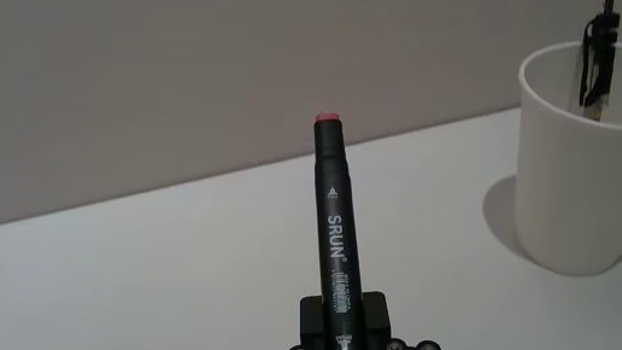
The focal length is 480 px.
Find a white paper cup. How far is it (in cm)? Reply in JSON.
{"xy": [594, 171], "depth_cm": 21.7}
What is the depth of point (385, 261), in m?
0.29
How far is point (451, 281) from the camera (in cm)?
27.4
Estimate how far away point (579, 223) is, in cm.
24.1
